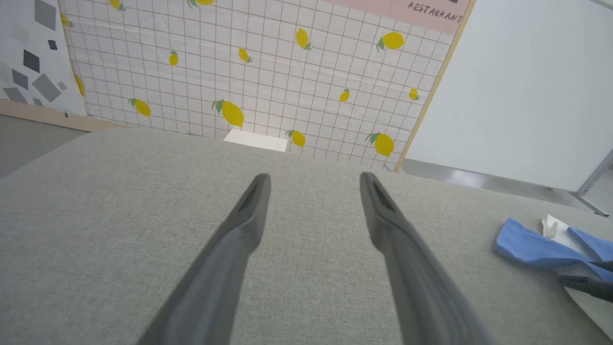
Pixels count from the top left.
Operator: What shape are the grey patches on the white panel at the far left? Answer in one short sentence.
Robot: They are four-sided, like tilted squares or diamonds.
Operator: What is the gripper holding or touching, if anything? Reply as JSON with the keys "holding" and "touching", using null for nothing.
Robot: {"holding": null, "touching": null}
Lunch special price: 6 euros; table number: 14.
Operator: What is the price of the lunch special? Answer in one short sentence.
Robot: The lunch special costs 6 euros.
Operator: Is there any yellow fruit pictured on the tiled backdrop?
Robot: Yes, there is.
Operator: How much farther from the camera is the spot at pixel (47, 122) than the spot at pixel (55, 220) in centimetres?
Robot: 71.2
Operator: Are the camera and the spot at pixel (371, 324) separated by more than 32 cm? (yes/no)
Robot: No
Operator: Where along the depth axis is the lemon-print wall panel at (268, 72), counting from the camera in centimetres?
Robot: 79.7
